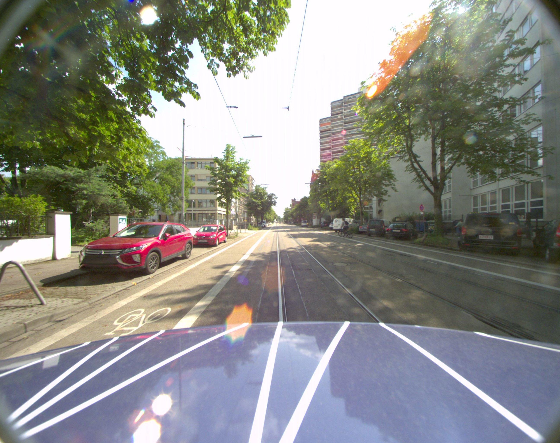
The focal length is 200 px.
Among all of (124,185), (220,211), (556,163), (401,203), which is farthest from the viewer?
(220,211)

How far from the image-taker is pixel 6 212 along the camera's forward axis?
6656mm

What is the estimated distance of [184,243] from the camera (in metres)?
8.43

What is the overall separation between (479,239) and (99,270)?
14205 mm

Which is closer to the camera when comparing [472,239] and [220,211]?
[472,239]

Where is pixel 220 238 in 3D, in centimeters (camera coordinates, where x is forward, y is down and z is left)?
(1410, 102, 433)

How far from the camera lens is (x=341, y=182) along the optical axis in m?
24.8

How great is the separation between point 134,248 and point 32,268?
482 cm

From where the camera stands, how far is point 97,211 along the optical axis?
14.4 meters

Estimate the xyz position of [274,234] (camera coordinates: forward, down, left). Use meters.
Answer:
(25.04, 1.37, 0.86)

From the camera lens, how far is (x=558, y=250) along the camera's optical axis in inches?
239

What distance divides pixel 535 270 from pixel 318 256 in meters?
7.16

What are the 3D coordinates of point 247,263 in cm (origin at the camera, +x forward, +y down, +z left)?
(810, 163, 140)

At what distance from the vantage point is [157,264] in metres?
6.57

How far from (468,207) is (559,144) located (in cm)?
1156

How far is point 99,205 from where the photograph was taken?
14.6 metres

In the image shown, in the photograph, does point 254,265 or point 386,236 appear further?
point 386,236

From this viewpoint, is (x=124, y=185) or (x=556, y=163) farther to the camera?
(x=124, y=185)

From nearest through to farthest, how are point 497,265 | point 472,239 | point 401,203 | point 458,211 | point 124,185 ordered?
point 497,265 < point 472,239 < point 124,185 < point 458,211 < point 401,203

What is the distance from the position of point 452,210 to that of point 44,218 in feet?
112

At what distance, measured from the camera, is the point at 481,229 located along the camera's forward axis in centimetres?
876

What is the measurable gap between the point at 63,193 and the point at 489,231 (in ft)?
93.2

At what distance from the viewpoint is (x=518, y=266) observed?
6913 mm
